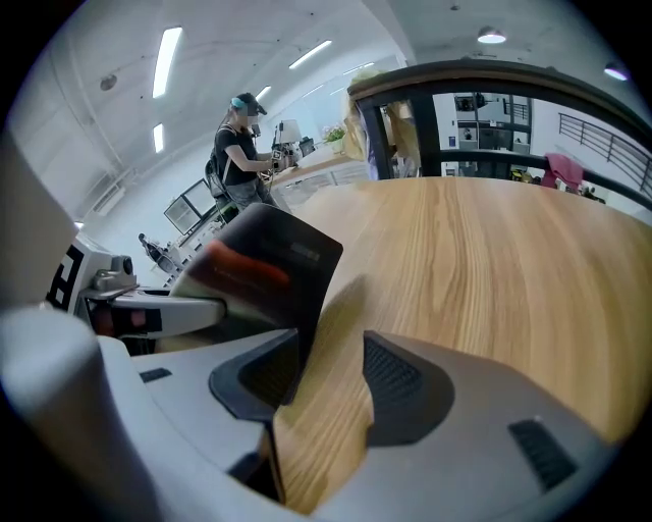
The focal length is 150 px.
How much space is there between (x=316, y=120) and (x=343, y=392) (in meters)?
5.49

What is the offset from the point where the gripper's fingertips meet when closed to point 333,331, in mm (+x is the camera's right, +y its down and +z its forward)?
(8, 31, 52)

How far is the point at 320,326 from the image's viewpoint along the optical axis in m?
0.17

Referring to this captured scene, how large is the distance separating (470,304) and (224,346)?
198 millimetres

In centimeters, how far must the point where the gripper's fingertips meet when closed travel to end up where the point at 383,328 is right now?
7.1

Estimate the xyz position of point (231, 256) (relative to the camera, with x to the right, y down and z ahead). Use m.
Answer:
(-0.097, 0.001, 0.132)

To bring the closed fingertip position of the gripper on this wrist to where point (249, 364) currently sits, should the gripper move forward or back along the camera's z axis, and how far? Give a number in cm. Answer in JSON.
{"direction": "back", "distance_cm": 5.8}

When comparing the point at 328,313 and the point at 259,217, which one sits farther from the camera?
the point at 328,313

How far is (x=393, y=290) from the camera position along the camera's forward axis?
16.5 cm

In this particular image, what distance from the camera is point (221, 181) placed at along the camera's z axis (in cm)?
102.5

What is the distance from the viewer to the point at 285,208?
1348mm

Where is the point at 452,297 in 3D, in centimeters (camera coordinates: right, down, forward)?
(12.4, 4.3, 13.1)

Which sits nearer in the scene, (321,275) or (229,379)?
(229,379)

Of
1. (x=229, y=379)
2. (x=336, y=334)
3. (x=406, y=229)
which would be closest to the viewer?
(x=229, y=379)

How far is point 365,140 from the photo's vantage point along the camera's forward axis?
433 millimetres

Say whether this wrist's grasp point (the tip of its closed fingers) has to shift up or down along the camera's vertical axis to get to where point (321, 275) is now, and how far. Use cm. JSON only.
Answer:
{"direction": "up", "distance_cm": 3.0}

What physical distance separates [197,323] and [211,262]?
0.06m

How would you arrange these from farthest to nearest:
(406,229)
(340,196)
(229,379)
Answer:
(340,196) > (406,229) > (229,379)

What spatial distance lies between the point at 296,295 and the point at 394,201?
0.26 m

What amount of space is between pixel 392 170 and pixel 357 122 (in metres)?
0.20

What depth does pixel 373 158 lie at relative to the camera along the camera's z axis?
461 mm

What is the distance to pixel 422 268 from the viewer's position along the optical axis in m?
0.17

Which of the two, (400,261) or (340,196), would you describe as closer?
(400,261)

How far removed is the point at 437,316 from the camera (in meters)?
0.13

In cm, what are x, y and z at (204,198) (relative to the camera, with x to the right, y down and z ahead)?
(-177.7, -79.4, 168.2)

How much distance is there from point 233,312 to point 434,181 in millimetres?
414

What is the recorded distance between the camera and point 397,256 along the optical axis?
0.637ft
